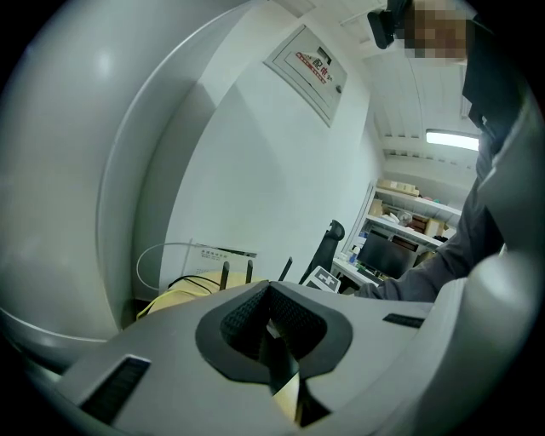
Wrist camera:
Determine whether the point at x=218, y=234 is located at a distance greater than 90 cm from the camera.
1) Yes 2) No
2
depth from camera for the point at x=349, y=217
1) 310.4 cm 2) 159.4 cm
2
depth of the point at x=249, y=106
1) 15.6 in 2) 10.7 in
1
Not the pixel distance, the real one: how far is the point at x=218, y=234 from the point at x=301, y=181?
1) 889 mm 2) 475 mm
2
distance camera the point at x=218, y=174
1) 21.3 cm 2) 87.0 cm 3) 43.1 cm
3
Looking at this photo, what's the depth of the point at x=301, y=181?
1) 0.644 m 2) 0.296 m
1
